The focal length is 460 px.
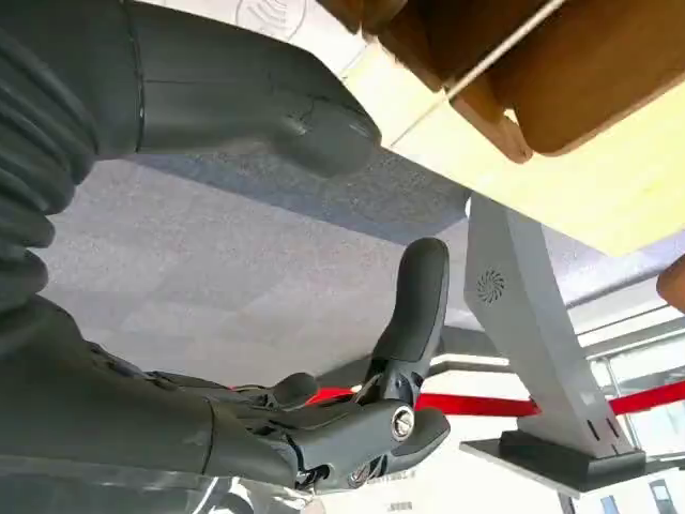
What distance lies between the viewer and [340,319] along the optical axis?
2.957 m

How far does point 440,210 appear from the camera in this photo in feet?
6.163

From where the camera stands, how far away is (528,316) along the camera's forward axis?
1144mm

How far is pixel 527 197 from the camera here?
0.408 m

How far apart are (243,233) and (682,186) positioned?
1.641m

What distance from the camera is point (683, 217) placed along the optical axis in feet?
1.586

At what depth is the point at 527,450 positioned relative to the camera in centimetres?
102.7

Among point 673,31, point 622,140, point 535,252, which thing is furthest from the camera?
point 535,252

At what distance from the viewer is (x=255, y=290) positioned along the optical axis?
2.397m

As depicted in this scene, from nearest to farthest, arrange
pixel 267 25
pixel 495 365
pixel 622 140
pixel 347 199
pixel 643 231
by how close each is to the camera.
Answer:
pixel 267 25, pixel 622 140, pixel 643 231, pixel 347 199, pixel 495 365

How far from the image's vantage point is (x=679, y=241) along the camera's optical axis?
7.605ft

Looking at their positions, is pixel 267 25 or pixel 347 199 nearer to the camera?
pixel 267 25

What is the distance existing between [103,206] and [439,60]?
1.722 meters

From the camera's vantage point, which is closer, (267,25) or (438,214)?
(267,25)

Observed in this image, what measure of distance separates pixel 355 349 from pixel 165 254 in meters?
1.979

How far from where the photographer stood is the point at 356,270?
91.36 inches

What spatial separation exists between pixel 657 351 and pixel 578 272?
5.354 feet

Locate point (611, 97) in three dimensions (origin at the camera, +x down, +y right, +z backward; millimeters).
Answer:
(-42, 71, -118)

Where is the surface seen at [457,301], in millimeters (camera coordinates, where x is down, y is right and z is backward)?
(274, 710, -2820)

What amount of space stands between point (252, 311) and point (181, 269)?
0.639 m

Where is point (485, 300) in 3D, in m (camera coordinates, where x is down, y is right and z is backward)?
(0.120, 0.395, -1.259)

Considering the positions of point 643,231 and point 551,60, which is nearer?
point 551,60

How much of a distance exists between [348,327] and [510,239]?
1.952m
